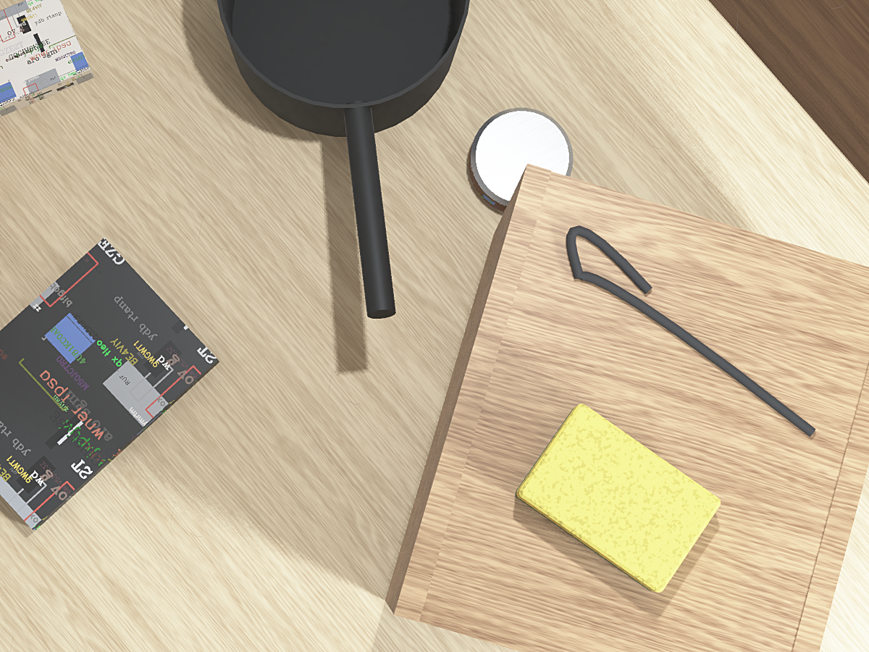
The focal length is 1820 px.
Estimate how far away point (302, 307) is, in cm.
150.7
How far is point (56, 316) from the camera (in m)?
1.48
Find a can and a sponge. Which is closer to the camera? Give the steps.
Can: at (513, 151), depth ≈ 149.5 cm
Sponge: at (618, 498), depth ≈ 118.4 cm
Depths: 118.4 < 149.5
Answer: sponge
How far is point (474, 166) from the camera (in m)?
1.49
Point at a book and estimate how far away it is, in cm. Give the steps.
Position in the image: (86, 379)
Edges: (11, 321), (126, 446)
Apparent span = √((126 - 11)² + (446 - 321)²) = 170 px
Real span ≈ 13.9 cm
Depth = focal length × real span / apparent span = 1820 × 13.9 / 170 = 148.8 cm
